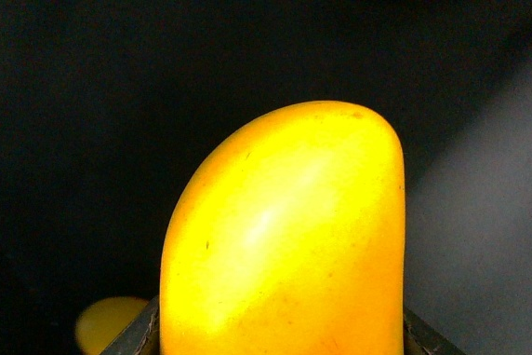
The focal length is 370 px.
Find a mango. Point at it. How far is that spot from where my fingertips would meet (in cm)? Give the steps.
Where the fingertips would meet: pixel (275, 311), depth ≈ 10.0 cm
Mango: pixel (288, 280), depth ≈ 6.6 cm
Forward = object depth - fingertip depth = 6.6 - 10.0 = -3.4 cm
Right of the fingertips ≈ 0.0 cm
Down from the fingertips ≈ -1.3 cm
Straight-line distance = √(forward² + right² + down²) = √((-3.4)² + 0.0² + (-1.3)²) = 3.6 cm
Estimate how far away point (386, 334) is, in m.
0.07
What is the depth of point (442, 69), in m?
0.22
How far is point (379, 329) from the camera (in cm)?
7.3
